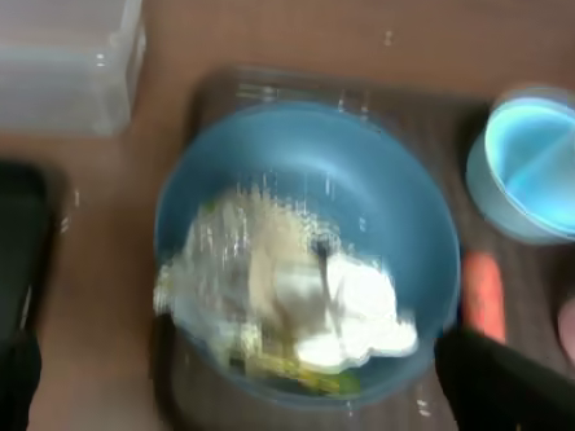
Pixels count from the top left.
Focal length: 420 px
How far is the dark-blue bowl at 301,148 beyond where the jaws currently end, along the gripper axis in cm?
25 cm.

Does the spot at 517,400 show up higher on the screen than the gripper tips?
No.

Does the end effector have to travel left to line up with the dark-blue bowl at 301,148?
No.

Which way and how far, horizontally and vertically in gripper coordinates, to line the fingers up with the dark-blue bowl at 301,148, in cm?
Right 5 cm, then down 4 cm.

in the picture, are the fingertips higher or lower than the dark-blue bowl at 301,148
Lower.

